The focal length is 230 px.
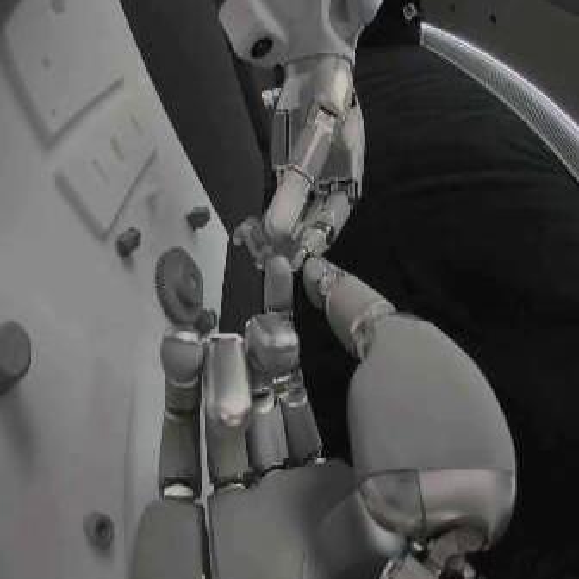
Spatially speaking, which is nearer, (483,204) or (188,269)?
(188,269)

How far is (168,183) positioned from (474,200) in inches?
39.74

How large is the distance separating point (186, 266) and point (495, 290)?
0.821m

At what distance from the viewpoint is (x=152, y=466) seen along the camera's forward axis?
0.133 m

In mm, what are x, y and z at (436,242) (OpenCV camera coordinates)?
(503, -146, 699)

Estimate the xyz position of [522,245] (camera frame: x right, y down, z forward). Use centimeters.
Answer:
(84.2, -16.6, 57.3)

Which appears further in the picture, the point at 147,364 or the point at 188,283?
the point at 188,283

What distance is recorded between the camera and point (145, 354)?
0.159m

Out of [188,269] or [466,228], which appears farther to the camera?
[466,228]

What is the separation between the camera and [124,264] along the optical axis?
0.155 meters

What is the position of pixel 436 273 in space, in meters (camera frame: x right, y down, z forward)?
(0.469, -0.054, 0.652)

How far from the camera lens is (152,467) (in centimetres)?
13.2

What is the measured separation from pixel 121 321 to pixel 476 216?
3.332 feet

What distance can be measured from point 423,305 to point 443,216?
334mm

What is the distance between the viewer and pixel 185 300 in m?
0.204

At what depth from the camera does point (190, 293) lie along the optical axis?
0.209 metres

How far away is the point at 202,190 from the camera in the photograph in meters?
0.299

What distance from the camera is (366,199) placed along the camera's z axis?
2.868 ft

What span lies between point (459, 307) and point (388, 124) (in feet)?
2.942

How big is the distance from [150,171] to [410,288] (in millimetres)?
693

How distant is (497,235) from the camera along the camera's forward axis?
0.628 m

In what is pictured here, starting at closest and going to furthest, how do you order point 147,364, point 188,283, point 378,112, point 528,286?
point 147,364, point 188,283, point 528,286, point 378,112

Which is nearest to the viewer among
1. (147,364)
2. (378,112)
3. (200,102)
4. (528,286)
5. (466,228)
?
(147,364)
